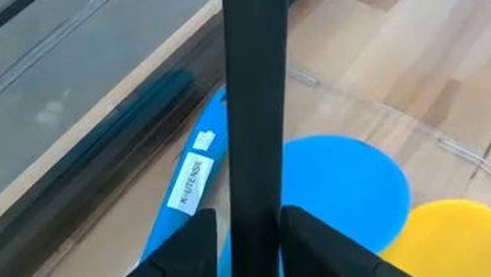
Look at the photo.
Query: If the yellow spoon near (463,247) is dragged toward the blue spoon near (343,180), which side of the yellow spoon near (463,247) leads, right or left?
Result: left
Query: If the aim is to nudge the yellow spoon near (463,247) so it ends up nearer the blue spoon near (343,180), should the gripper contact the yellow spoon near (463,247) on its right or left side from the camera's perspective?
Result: right
